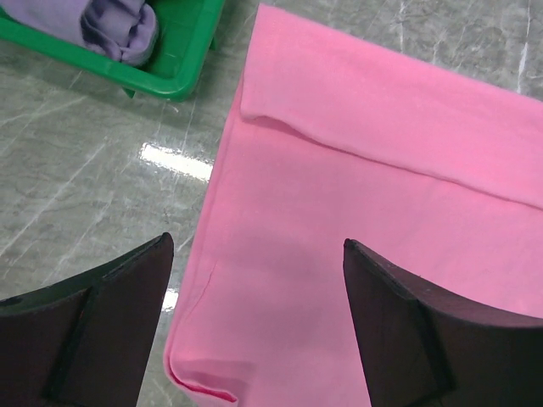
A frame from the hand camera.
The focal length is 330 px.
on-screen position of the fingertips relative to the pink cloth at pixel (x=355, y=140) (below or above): below
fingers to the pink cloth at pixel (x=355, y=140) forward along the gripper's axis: 14.8cm
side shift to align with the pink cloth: right 7.8cm
